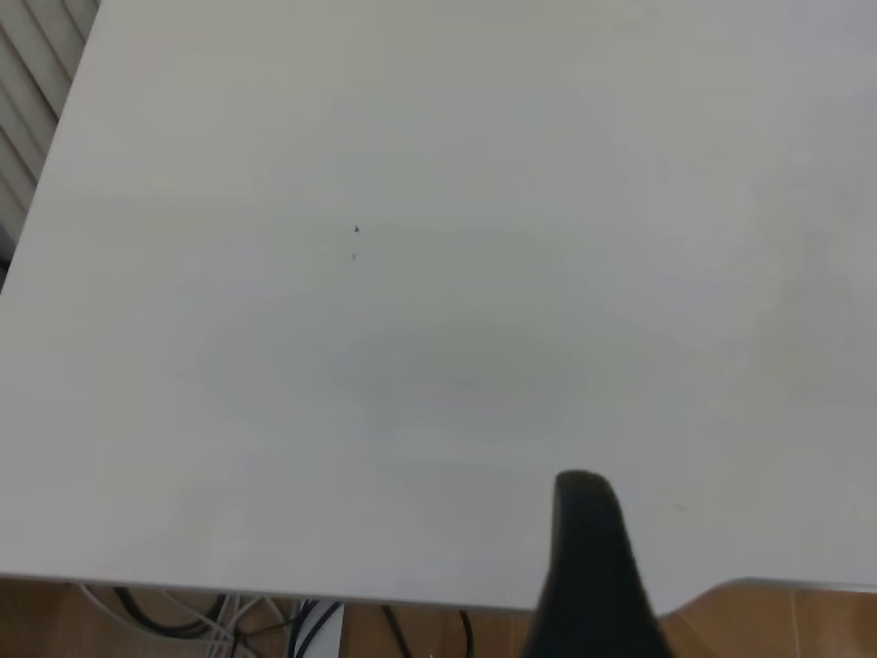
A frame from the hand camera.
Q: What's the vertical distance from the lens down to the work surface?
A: 481 millimetres.
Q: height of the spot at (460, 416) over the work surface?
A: 0 millimetres.
